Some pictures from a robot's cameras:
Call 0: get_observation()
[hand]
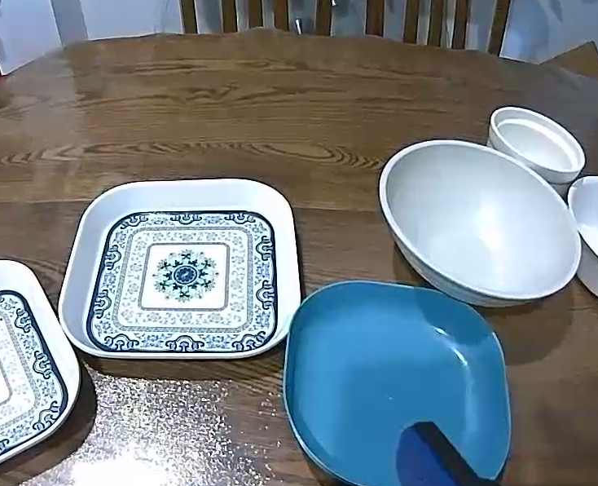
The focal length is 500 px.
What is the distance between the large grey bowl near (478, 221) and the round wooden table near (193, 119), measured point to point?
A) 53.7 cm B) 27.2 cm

B) 27.2 cm

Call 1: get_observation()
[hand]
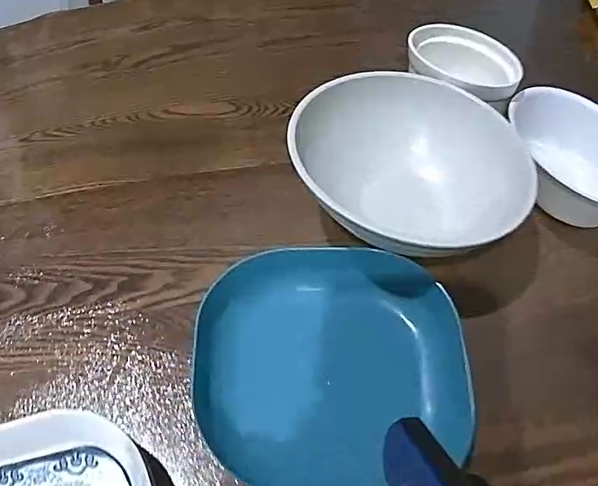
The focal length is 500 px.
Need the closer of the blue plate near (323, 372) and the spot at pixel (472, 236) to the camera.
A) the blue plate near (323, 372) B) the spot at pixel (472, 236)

A) the blue plate near (323, 372)

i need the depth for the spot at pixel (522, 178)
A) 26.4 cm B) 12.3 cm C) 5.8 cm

A) 26.4 cm

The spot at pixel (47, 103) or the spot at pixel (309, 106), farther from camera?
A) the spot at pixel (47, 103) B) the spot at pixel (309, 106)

A) the spot at pixel (47, 103)

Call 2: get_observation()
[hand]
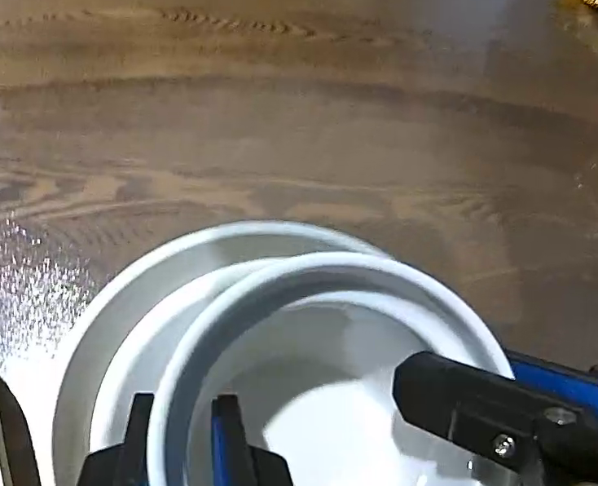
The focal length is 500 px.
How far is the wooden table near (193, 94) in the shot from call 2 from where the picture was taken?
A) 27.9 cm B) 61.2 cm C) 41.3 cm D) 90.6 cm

A) 27.9 cm

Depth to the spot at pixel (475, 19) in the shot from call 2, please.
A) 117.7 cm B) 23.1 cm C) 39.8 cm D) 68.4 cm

C) 39.8 cm

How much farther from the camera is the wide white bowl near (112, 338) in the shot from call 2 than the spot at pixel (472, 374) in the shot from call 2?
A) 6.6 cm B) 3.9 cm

B) 3.9 cm

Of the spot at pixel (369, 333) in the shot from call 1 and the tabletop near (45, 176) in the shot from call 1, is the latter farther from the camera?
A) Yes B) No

A) Yes

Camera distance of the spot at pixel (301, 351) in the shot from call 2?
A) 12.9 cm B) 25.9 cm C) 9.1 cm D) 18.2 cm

A) 12.9 cm

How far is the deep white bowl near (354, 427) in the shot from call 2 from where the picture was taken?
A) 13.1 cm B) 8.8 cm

A) 13.1 cm

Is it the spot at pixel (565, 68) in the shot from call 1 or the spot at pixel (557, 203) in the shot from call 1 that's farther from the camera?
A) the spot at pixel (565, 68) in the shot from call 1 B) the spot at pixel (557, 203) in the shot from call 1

A) the spot at pixel (565, 68) in the shot from call 1

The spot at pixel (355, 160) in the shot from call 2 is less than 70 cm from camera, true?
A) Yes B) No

A) Yes

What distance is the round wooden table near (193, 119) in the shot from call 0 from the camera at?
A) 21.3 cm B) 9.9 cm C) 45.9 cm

C) 45.9 cm

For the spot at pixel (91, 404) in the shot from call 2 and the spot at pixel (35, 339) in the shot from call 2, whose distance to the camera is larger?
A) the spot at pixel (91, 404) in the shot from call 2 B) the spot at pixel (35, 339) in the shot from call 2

B) the spot at pixel (35, 339) in the shot from call 2

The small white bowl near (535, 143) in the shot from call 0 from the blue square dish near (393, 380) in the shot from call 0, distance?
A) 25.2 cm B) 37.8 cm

A) 25.2 cm

